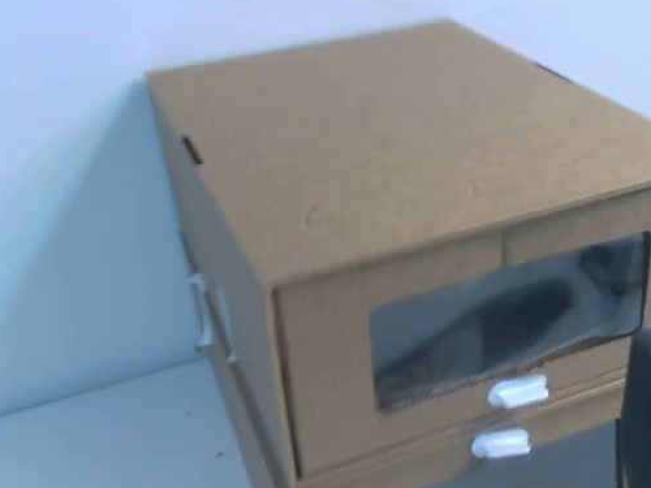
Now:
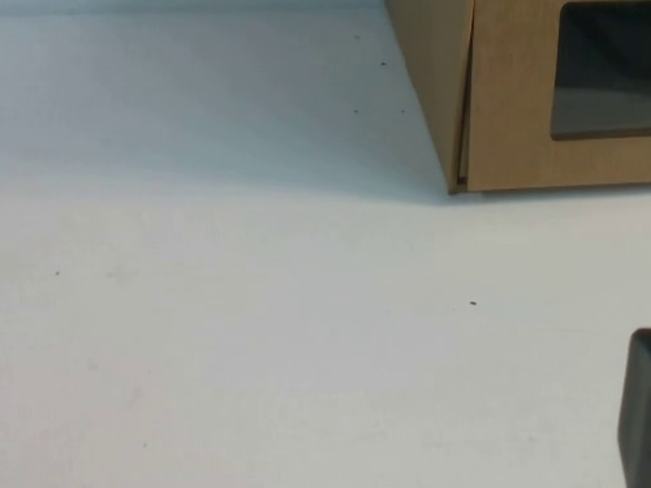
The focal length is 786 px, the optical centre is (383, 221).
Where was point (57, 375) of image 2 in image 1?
out of view
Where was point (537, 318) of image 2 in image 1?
out of view
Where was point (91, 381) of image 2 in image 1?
out of view
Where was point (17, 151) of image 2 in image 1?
out of view
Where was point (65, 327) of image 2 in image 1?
out of view
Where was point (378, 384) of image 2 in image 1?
out of view
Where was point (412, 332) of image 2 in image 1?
out of view
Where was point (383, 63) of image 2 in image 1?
[219, 450]
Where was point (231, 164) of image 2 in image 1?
out of view
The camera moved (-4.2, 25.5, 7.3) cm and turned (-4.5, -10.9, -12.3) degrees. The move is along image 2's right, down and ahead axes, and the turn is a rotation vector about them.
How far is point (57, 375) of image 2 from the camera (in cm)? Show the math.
Same point in image 1: out of view, so can't triangulate
Depth: about 35.9 cm
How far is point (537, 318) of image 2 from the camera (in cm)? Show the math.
Same point in image 1: out of view, so can't triangulate
Depth: about 39.7 cm
